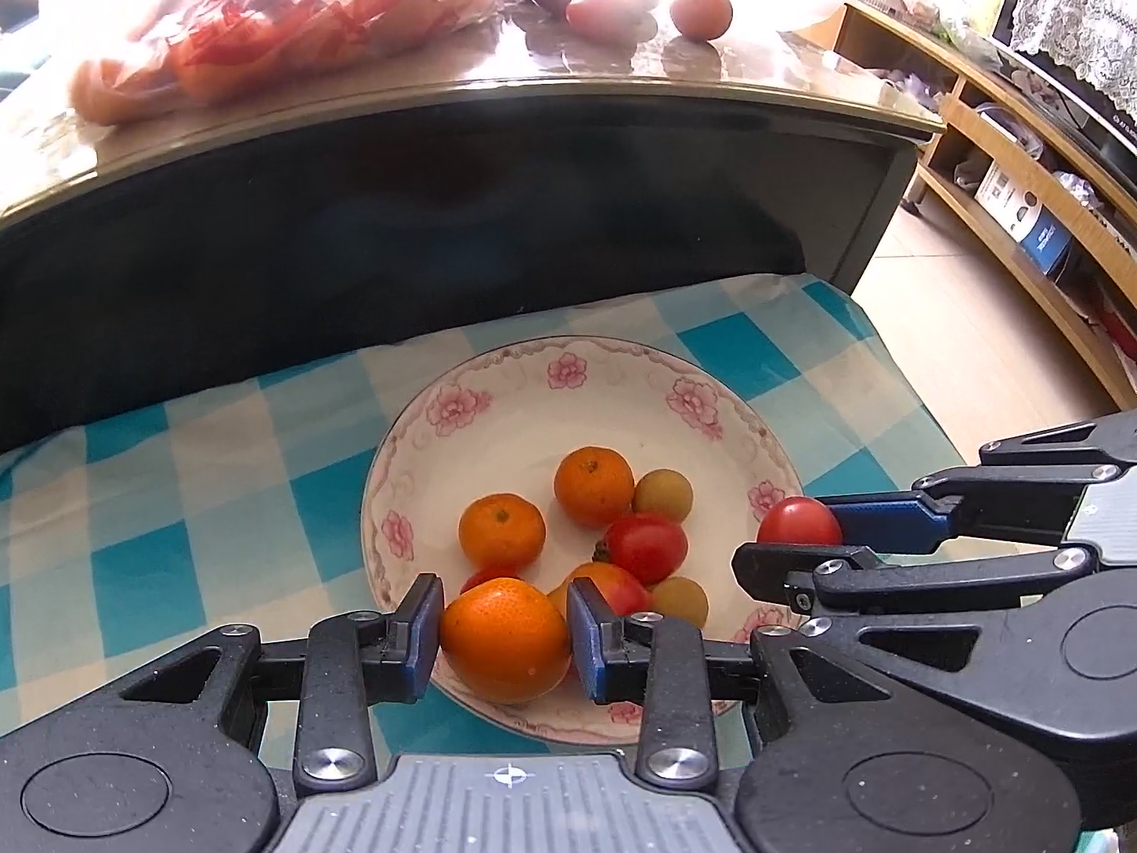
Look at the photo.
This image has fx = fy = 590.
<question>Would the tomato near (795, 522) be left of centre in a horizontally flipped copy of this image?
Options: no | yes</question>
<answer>yes</answer>
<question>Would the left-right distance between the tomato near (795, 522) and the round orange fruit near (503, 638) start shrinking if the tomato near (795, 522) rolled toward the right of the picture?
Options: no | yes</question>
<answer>no</answer>
